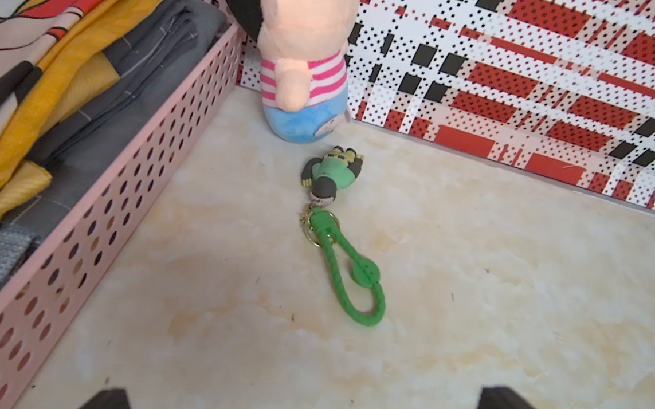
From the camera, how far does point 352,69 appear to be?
0.422m

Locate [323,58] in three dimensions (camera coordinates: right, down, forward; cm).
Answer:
(-0.4, -10.9, 30.3)

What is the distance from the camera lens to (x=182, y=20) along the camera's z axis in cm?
29.1

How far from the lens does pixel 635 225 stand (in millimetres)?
441

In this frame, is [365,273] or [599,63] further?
[599,63]

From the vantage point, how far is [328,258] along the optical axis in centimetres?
29.3

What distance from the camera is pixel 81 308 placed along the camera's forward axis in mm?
226

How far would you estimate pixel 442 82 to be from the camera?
1.389ft

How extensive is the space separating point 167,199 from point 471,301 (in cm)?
24.8

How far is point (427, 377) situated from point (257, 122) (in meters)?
0.246

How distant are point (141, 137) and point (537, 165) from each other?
0.454 meters

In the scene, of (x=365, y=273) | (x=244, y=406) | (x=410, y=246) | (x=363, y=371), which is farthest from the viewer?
(x=410, y=246)

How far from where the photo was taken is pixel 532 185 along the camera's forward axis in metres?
0.432

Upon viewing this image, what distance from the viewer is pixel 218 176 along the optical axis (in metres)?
0.315

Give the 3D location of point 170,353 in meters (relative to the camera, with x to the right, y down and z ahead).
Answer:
(-0.094, 0.083, 0.228)

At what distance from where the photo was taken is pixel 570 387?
0.976 feet

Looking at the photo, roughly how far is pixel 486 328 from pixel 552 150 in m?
0.269

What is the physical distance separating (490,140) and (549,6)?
151mm

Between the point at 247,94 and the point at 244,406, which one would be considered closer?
the point at 244,406

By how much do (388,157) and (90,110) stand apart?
0.866ft

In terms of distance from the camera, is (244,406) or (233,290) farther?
(233,290)

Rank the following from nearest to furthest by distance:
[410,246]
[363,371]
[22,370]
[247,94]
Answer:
[22,370]
[363,371]
[410,246]
[247,94]

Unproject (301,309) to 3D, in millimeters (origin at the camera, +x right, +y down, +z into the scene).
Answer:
(-19, 68, 270)
